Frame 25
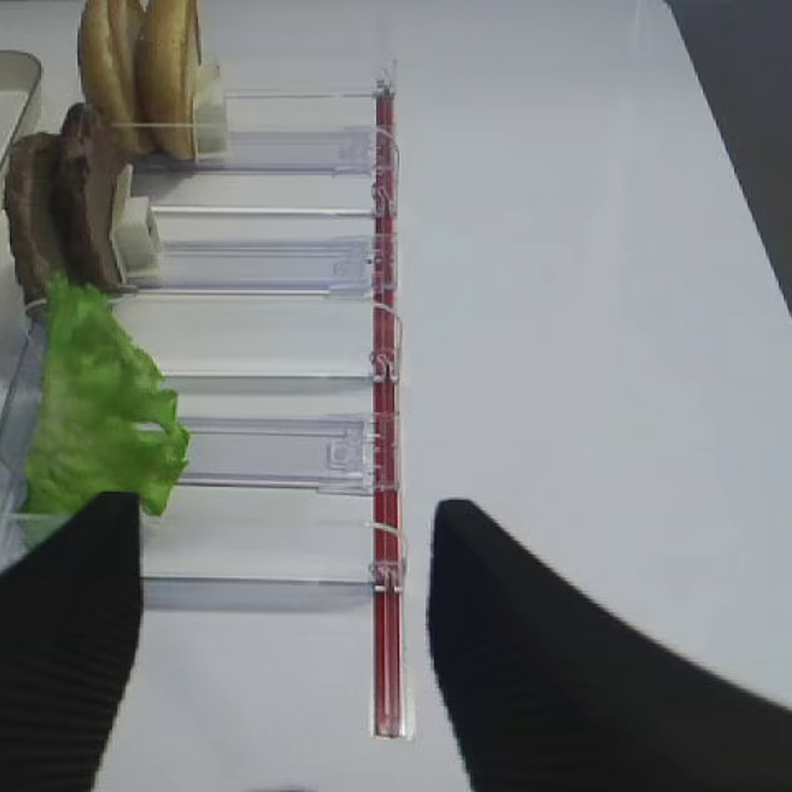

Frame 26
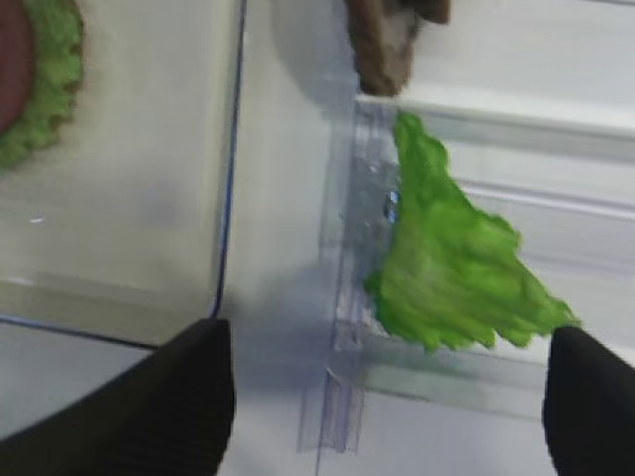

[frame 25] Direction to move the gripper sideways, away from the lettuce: right.
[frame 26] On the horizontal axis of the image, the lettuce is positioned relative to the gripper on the right.
